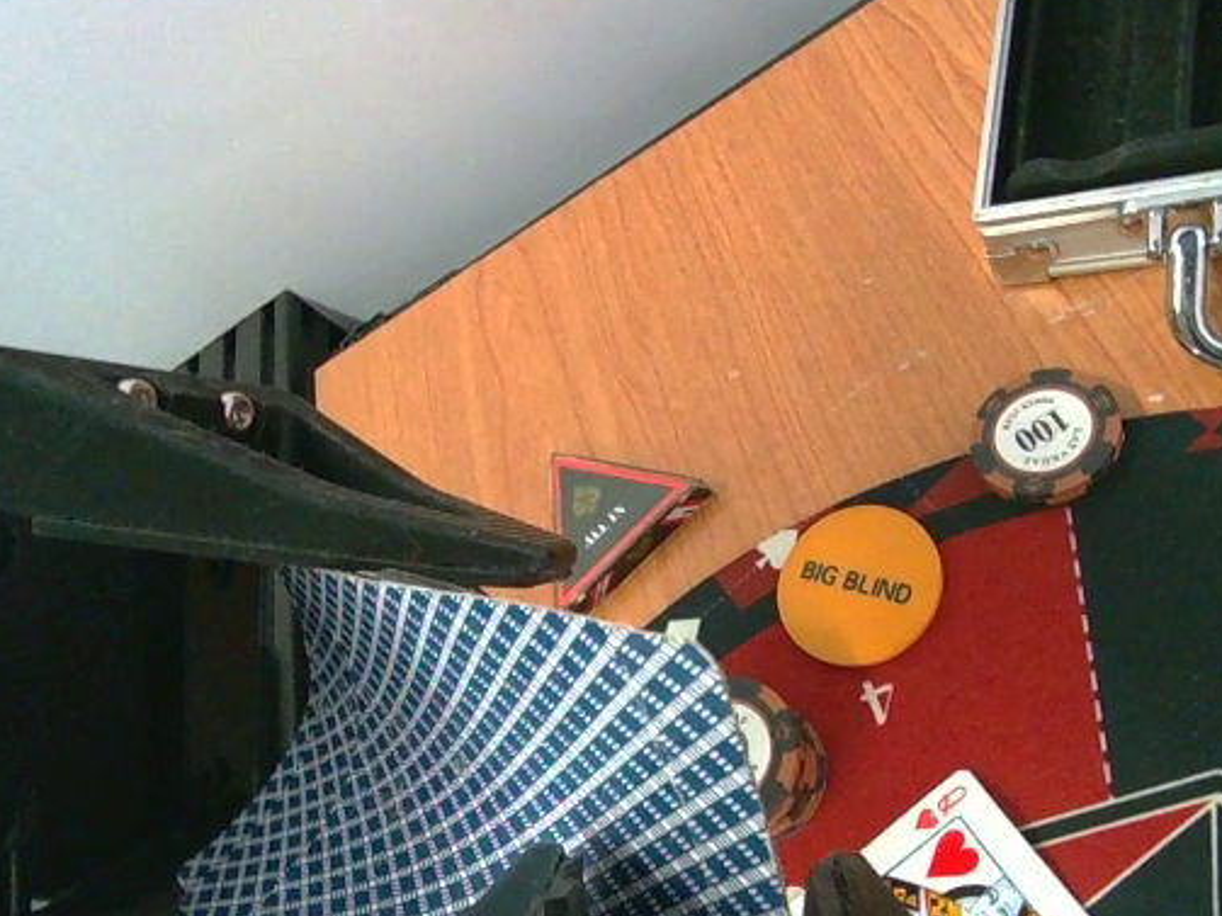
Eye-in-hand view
- the orange chip how wide
Answer in cm.
= 4.8
- which is deeper the card at (x=953, y=858) or the orange chip
= orange chip
- How long would a straight line from the orange chip at (x=863, y=572) to the dark triangular marker at (x=620, y=511) be? Answer in cm.
= 9.0
